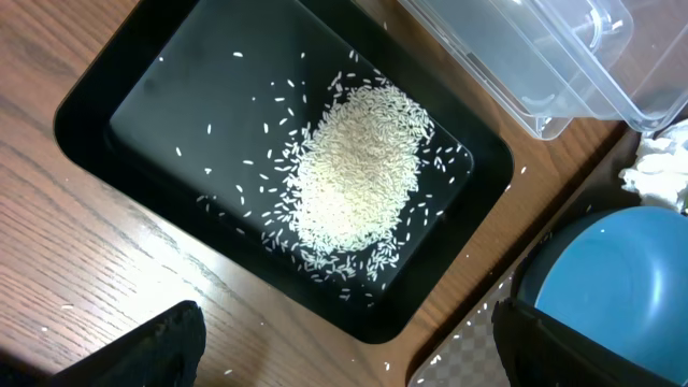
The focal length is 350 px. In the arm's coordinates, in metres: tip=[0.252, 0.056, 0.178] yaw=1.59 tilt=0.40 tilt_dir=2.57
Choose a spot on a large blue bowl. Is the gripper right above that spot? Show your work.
Large blue bowl: at (610, 281)
Spot straight below the gripper: (291, 209)
Gap right in the picture ≈ 0.313 m
Gap up in the picture ≈ -0.082 m
Picture right, in the arm's axes = (cos(yaw), sin(yaw)) = (cos(1.59), sin(1.59)) = (-0.019, 1.000)
Picture up, in the arm's axes = (-sin(yaw), cos(yaw)) = (-1.000, -0.019)
Move = gap right × picture right + gap up × picture up = 0.313 × (-0.019, 1.000) + (-0.082) × (-1.000, -0.019) = (0.076, 0.315) m
New position = tip + move = (0.252, 0.056) + (0.076, 0.315) = (0.328, 0.371) m
Length of the move = √(0.076² + 0.315²) = 0.324 m
Lined up (within 0.02 m)? 0.324 ≥ 0.02, so no
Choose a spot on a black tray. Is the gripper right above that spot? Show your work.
Black tray: at (166, 84)
Spot straight below the gripper: (291, 209)
Gap right in the picture ≈ -0.086 m
Gap up in the picture ≈ 0.092 m
Picture right, in the arm's axes = (cos(yaw), sin(yaw)) = (cos(1.59), sin(1.59)) = (-0.019, 1.000)
Picture up, in the arm's axes = (-sin(yaw), cos(yaw)) = (-1.000, -0.019)
Move = gap right × picture right + gap up × picture up = -0.086 × (-0.019, 1.000) + 0.092 × (-1.000, -0.019) = (-0.090, -0.088) m
New position = tip + move = (0.252, 0.056) + (-0.090, -0.088) = (0.162, -0.032) m
Length of the move = √((-0.090)² + (-0.088)²) = 0.126 m
Lined up (within 0.02 m)? 0.126 ≥ 0.02, so no
